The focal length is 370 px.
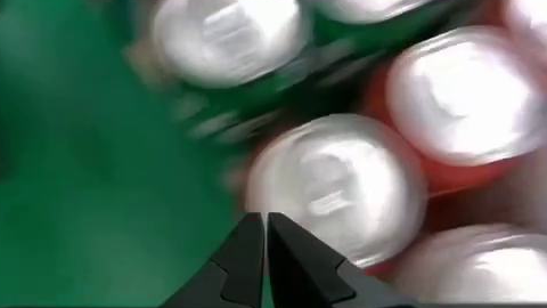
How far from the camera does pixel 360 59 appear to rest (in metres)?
0.174

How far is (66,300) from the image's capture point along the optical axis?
0.256m

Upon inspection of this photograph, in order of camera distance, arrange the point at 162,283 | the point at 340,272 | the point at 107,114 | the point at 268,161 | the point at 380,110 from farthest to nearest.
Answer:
the point at 107,114 > the point at 162,283 > the point at 380,110 > the point at 268,161 > the point at 340,272

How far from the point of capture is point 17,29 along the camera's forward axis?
0.315m

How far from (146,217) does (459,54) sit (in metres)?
0.232

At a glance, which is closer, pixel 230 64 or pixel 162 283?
pixel 230 64

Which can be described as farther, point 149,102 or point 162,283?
point 149,102

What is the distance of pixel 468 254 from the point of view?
5.33 inches

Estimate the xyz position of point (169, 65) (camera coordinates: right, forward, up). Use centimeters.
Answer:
(-4.2, 14.5, 3.5)

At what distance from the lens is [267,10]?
152 mm

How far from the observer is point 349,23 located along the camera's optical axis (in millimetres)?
157

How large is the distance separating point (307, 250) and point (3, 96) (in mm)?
329

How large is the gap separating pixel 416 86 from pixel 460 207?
0.056 m

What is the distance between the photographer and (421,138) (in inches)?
5.69

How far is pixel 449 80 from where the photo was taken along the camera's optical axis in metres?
0.153

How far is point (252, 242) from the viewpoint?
8.3 cm

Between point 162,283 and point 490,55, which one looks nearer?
point 490,55

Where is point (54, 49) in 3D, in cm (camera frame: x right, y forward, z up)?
(-19.5, 31.3, 9.3)

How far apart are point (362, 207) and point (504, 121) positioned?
66mm

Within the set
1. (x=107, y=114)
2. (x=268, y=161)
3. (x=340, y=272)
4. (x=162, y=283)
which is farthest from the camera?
(x=107, y=114)

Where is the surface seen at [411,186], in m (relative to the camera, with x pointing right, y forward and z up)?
(0.050, 0.140, -0.012)

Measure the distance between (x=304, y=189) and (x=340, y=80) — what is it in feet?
0.253

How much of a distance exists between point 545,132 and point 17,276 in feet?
1.086
